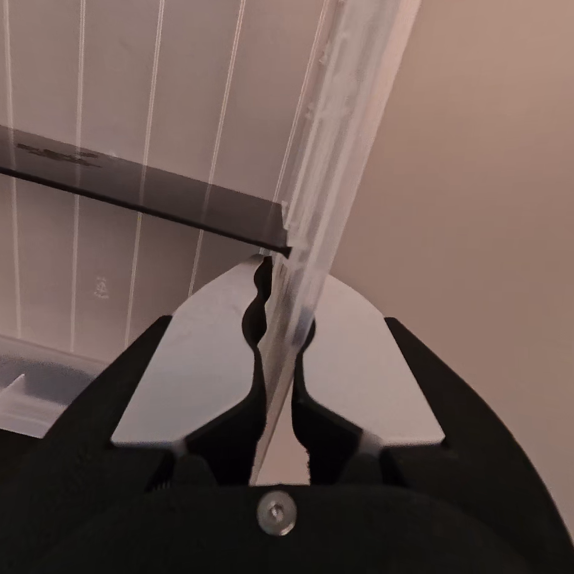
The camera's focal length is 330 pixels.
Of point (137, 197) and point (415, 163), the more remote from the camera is point (415, 163).
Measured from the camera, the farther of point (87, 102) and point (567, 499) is point (567, 499).
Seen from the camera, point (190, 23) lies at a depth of one hundred forty-five millimetres.
